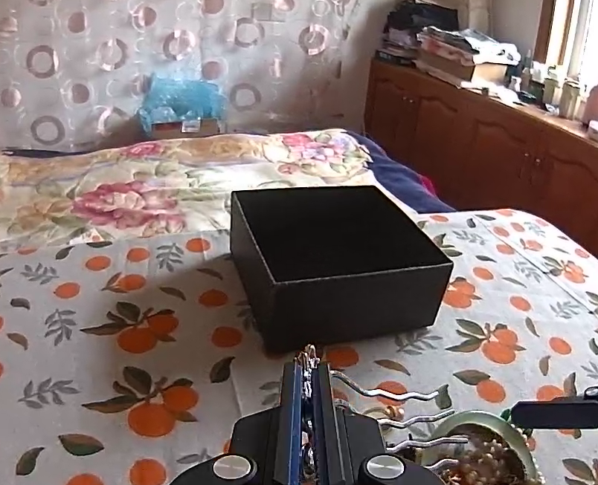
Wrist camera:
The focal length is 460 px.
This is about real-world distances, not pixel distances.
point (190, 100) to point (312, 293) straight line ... 74.7 in.
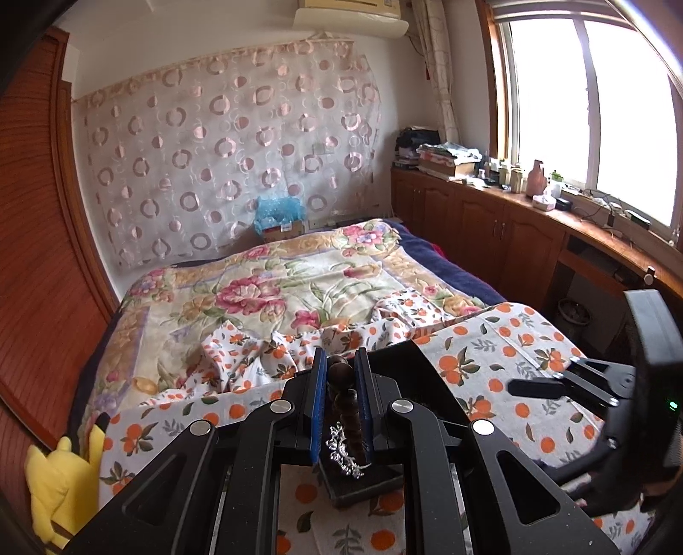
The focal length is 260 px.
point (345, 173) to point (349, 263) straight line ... 43.9 in.
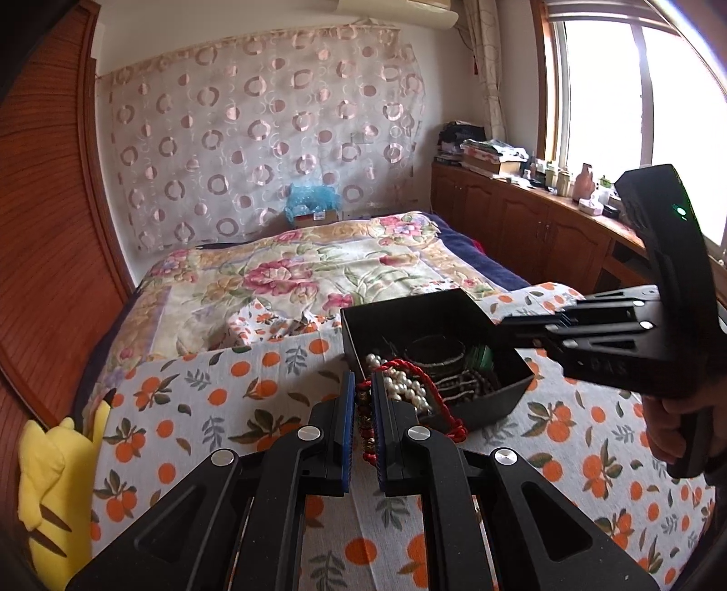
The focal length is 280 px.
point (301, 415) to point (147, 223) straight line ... 81.8 in.
